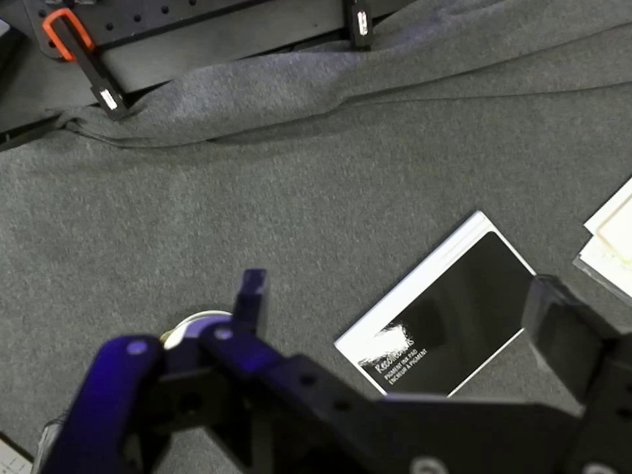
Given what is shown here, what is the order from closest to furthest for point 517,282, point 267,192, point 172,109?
1. point 172,109
2. point 267,192
3. point 517,282

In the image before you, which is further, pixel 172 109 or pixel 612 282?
pixel 612 282

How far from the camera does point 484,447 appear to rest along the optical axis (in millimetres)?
85

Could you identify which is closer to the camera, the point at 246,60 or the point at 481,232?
the point at 246,60

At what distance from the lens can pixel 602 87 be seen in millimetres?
480

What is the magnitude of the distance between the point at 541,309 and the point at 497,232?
0.36 metres

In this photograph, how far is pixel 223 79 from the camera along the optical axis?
0.44 meters

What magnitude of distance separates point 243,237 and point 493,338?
0.914 feet

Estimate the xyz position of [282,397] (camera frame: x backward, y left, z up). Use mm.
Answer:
(-87, 6, -29)

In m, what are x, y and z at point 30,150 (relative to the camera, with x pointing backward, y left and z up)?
(-0.443, 0.262, 0.080)

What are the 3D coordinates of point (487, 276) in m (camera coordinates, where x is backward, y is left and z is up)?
(-0.495, -0.175, -0.041)

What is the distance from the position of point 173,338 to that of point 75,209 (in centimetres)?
15.4

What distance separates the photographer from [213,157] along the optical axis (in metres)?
0.46

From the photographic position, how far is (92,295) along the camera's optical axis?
465 millimetres

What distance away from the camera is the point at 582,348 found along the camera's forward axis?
13.0cm

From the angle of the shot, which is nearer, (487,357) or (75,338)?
(75,338)

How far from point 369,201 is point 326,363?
17.2cm

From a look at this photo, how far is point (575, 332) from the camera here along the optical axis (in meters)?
0.13

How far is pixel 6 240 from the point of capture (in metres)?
0.45

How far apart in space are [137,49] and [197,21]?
0.06 m

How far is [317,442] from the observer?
0.264ft

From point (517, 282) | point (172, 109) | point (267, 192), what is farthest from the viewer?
point (517, 282)

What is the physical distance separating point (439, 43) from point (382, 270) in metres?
0.22
